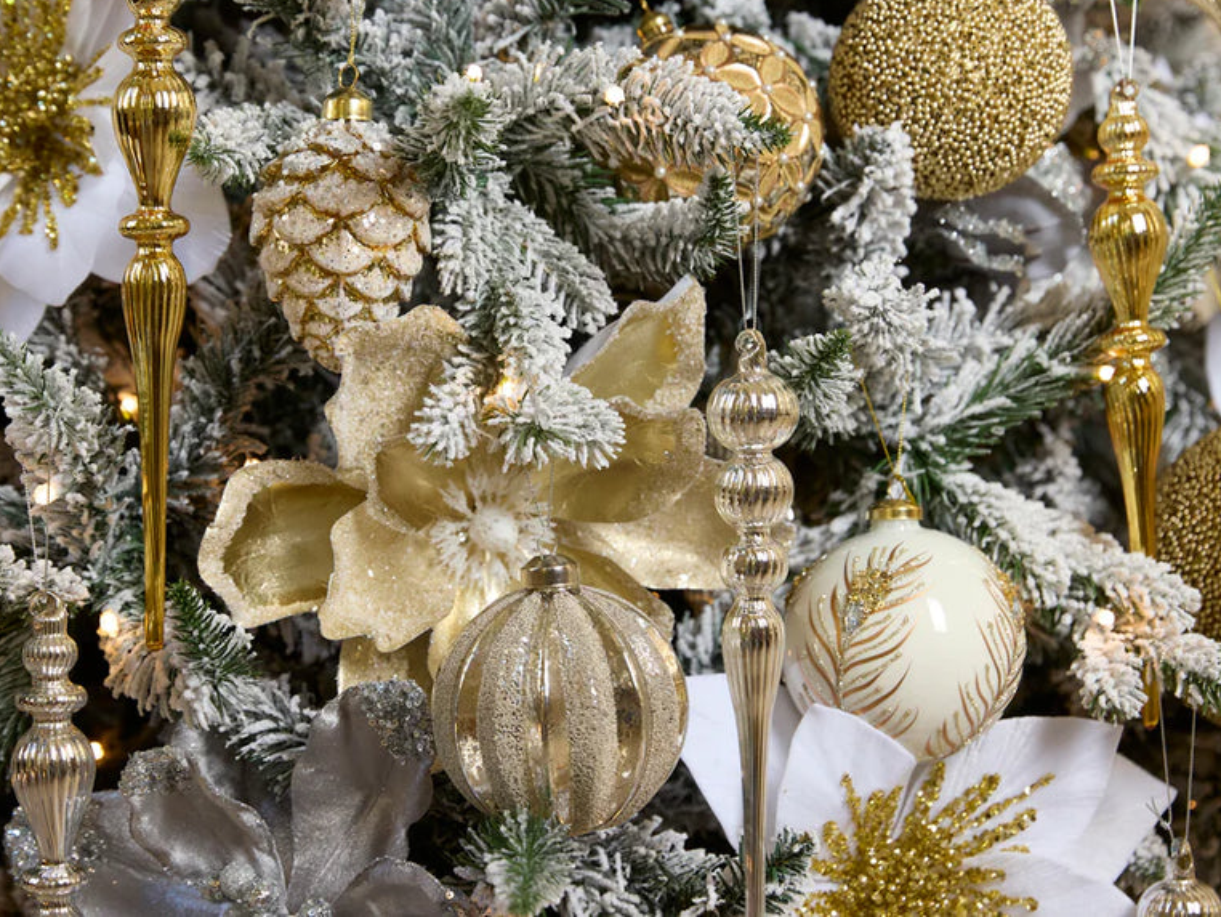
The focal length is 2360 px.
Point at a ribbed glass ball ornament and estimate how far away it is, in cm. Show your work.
Location: (561, 702)
Opposite edges: (502, 597), (627, 818)
Span in the image = sqrt((627 - 502)^2 + (818 - 597)^2) = 254 px
Actual span: about 7.9 cm
Depth = focal length * actual span / span in the image = 2360 * 7.9 / 254 = 73.4 cm
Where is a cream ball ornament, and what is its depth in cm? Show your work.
Location: (907, 634)
Opposite edges: (811, 568), (1005, 702)
Span in the image = sqrt((1005 - 811)^2 + (702 - 568)^2) = 236 px
Actual span: about 8.0 cm
Depth = focal length * actual span / span in the image = 2360 * 8.0 / 236 = 80.0 cm
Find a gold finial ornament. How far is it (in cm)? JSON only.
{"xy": [154, 233], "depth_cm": 78.3}
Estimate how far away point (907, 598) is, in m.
0.80
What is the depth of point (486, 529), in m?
0.80
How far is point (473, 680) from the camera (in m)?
0.74
